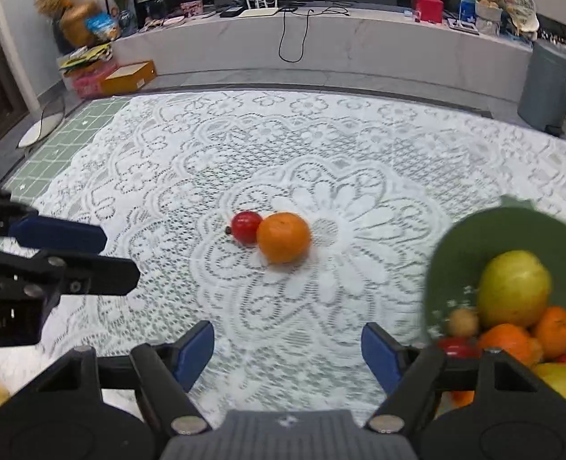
What depth does the camera see the surface at column 53, row 457 at (inches)? Just the number. Answer: 1.4
Which of the two, the surface at column 441, row 146 or the surface at column 323, row 97, is further from the camera? Answer: surface at column 323, row 97
Tell me if the surface at column 194, row 6 is farther away than the surface at column 11, row 166. Answer: yes
From where this photo was taken, how far away is the surface at column 122, row 159 (inches)? Just the number. Answer: 18.5
What's the distance to the surface at column 349, row 25 from the camera position (inches)? Just the number. Answer: 54.5
